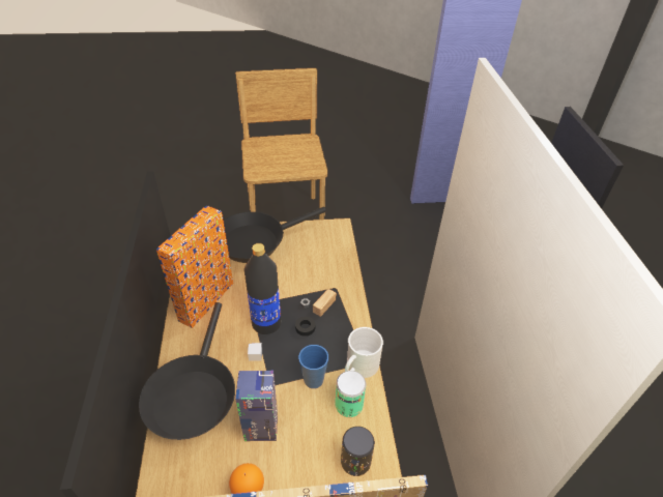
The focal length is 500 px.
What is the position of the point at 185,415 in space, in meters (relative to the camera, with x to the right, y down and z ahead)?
(-0.371, 0.427, 1.287)

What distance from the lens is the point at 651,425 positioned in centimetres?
215.5

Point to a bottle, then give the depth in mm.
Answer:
(262, 291), 1348 mm

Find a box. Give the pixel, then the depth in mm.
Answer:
[257,405], 1125 mm

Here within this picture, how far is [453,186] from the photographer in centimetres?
178.6

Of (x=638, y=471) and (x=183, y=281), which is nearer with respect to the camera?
(x=183, y=281)

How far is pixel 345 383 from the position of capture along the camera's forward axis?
1.24m

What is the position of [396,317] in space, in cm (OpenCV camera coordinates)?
(32.7, 34.8, 254.6)

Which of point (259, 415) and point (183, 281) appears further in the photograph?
point (183, 281)

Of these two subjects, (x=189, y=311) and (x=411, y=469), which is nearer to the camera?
(x=189, y=311)

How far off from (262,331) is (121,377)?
1.306 feet

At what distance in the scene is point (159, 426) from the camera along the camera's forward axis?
1265 millimetres

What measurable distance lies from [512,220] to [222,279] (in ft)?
2.82

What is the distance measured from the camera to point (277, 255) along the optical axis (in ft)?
5.64

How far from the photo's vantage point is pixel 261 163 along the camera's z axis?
2.70m

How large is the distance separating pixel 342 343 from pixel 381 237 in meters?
1.57

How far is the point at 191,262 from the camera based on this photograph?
1.37 m

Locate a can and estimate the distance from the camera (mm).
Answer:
(350, 393), 1224 mm

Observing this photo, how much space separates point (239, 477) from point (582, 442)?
74.1 centimetres

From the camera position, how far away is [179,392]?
1.33 m
